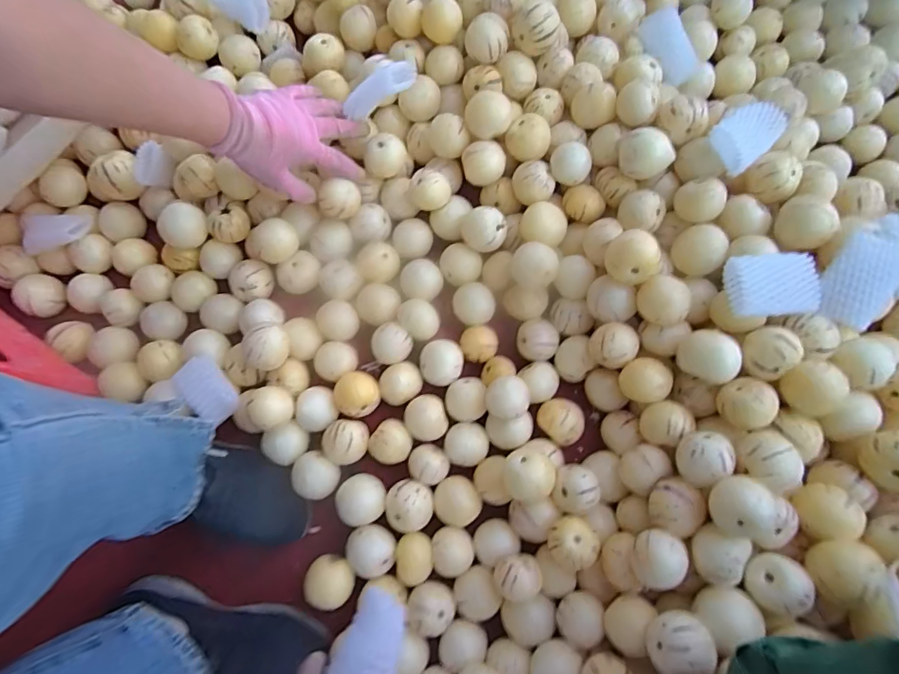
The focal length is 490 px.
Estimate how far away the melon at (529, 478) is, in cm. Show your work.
Opposite edges: (526, 447), (526, 502)
Physical size ≈ 5.5 cm
Size in pixels = 502 - 447 = 55 px
Distance = focal length × physical size / size in pixels = 490 × 5.5 / 55 = 49.0 cm
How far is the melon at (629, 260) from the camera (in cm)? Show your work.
Opposite edges: (604, 257), (662, 257)
Physical size ≈ 5.8 cm
Size in pixels = 662 - 604 = 58 px
Distance = focal length × physical size / size in pixels = 490 × 5.8 / 58 = 49.0 cm
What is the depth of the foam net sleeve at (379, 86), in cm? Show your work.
Opposite edges: (343, 114), (413, 63)
Physical size ≈ 9.4 cm
Size in pixels = √((413 - 343)² + (114 - 63)²) = 87 px
Distance = focal length × physical size / size in pixels = 490 × 9.4 / 87 = 52.9 cm
